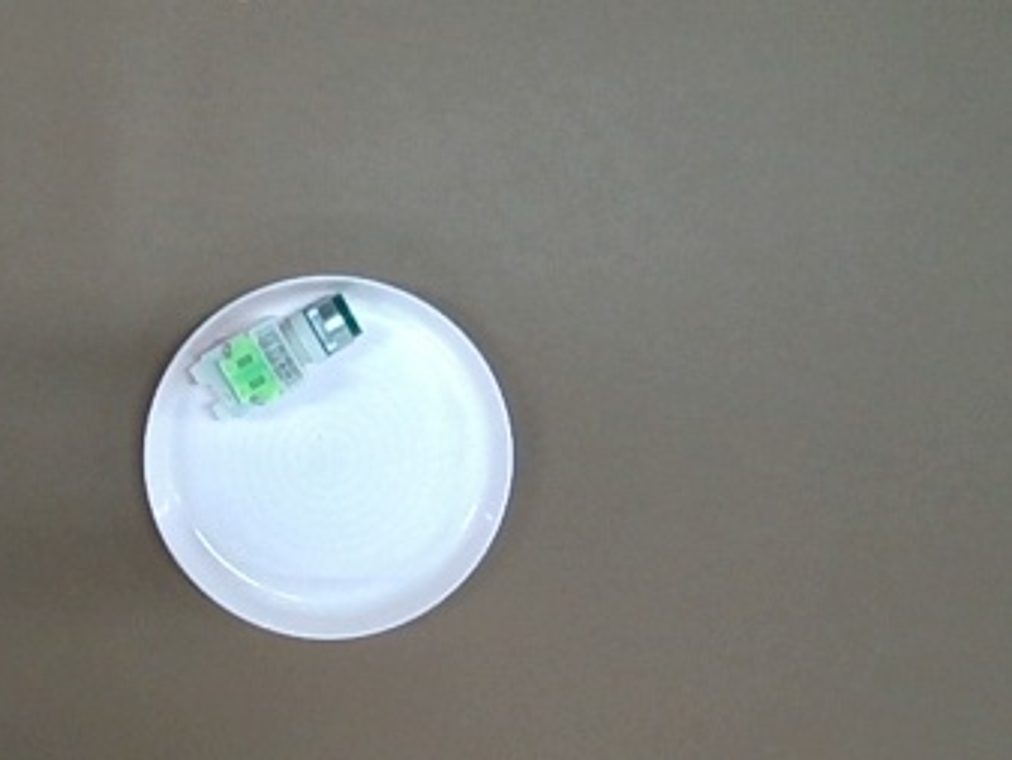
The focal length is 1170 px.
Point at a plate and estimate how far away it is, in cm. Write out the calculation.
Position in the image: (328, 515)
Edge pixels: (145, 458), (512, 458)
Size in pixels = 512 − 145 = 367 px
Physical size ≈ 18.4 cm
Depth = focal length × physical size ÷ size in pixels = 1170 × 18.4 ÷ 367 = 58.7 cm
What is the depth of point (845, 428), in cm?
60.3
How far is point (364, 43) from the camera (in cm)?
56.1
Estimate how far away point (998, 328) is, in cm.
59.5
